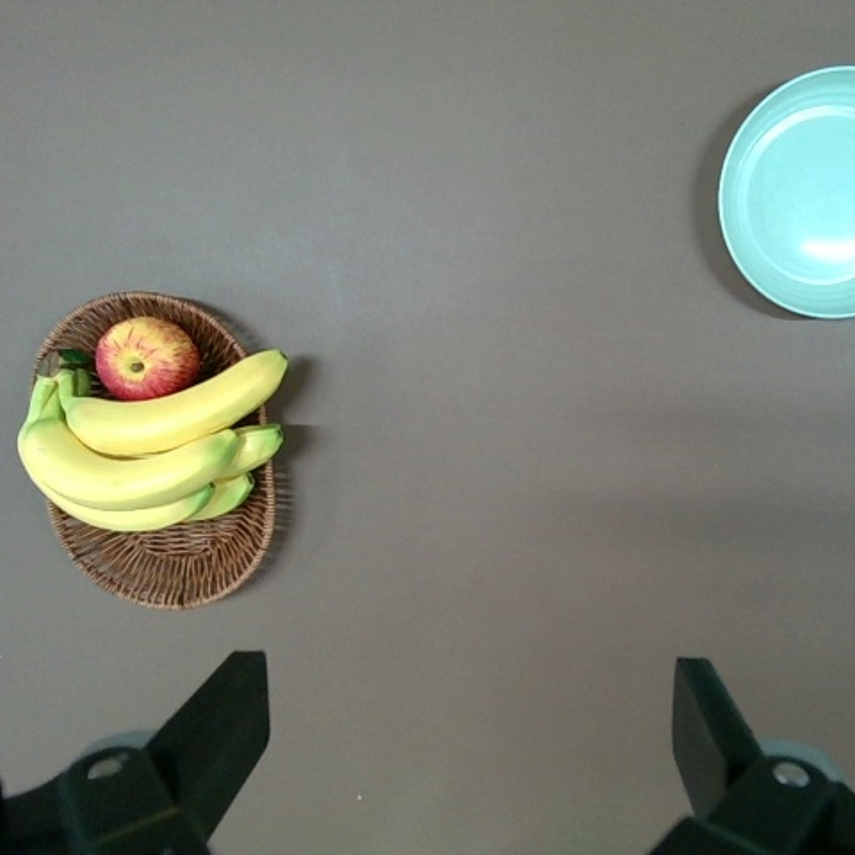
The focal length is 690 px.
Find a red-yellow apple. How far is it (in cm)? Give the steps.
Pixel: (146, 357)
Opposite edges: (146, 317), (146, 398)
Span in pixels = 398 − 317 = 81 px
Actual span ≈ 6.4 cm
Depth = focal length × actual span ÷ span in pixels = 690 × 6.4 ÷ 81 = 54.5 cm
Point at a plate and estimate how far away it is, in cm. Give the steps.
Pixel: (839, 182)
Opposite edges: (839, 66), (839, 317)
Span in pixels = 317 − 66 = 251 px
Actual span ≈ 19.8 cm
Depth = focal length × actual span ÷ span in pixels = 690 × 19.8 ÷ 251 = 54.4 cm
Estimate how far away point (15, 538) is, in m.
0.638
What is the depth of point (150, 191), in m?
0.587
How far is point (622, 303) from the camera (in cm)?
59.9
